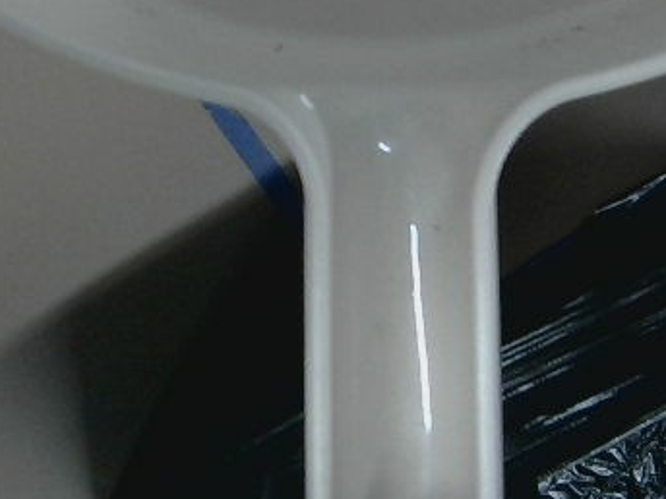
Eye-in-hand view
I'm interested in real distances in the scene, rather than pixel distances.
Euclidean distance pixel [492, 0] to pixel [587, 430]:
120 millimetres
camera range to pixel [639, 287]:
274 millimetres
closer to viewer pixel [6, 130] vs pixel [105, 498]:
pixel [6, 130]
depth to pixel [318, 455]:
136 millimetres
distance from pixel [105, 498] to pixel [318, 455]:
260 millimetres
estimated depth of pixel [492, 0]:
192 millimetres
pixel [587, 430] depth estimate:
244 millimetres
